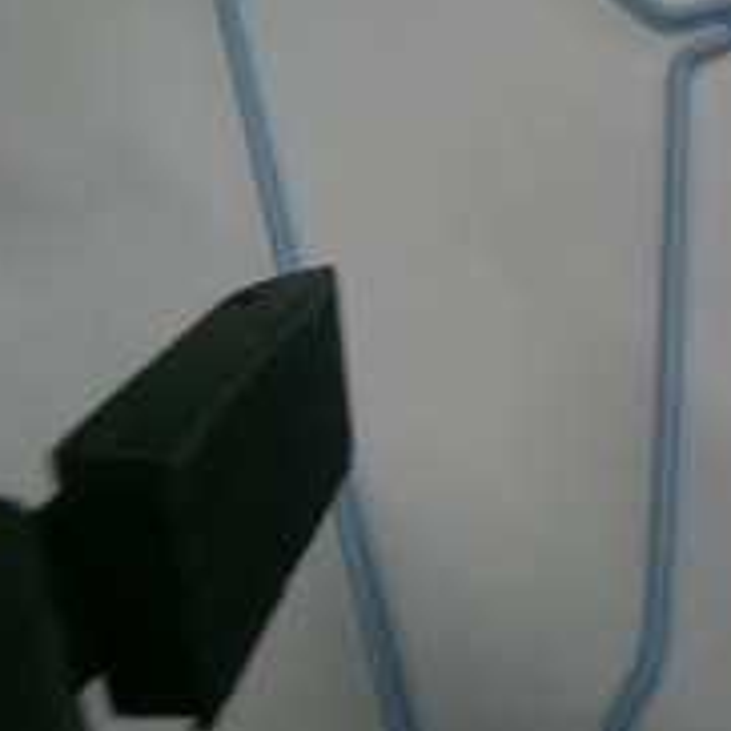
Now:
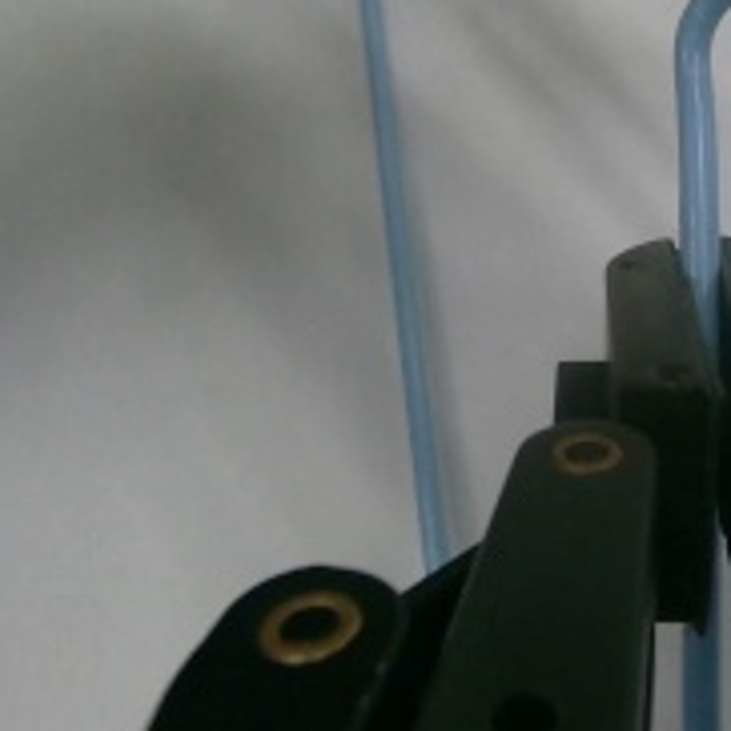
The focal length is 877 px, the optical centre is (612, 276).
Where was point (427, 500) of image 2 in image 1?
hidden
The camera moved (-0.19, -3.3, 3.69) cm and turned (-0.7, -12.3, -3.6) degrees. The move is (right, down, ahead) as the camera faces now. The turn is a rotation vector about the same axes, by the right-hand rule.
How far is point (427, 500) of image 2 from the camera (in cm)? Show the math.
Match in image 1: hidden, so can't triangulate
Depth ≈ 16.7 cm
